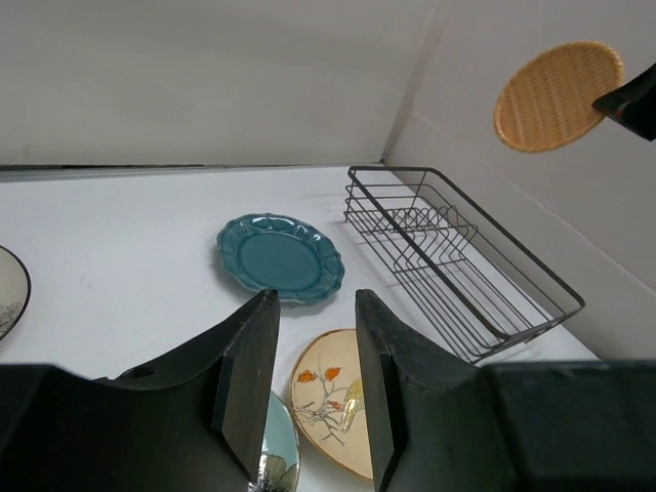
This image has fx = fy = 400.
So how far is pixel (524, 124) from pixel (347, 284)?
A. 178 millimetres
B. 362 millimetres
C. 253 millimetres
B
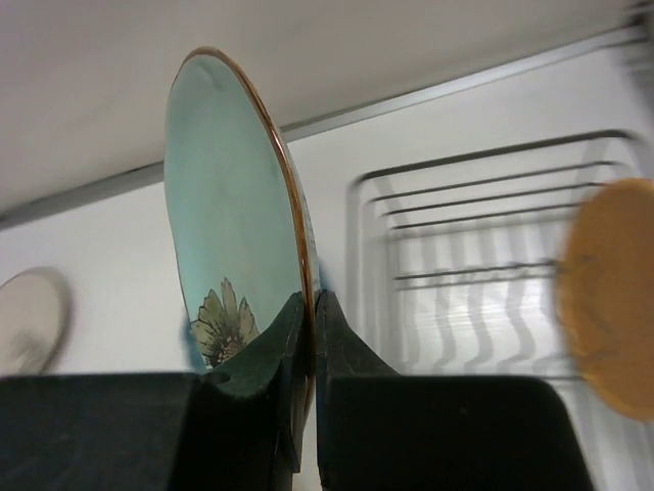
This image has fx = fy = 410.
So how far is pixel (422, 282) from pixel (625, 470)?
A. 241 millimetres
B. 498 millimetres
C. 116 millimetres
A
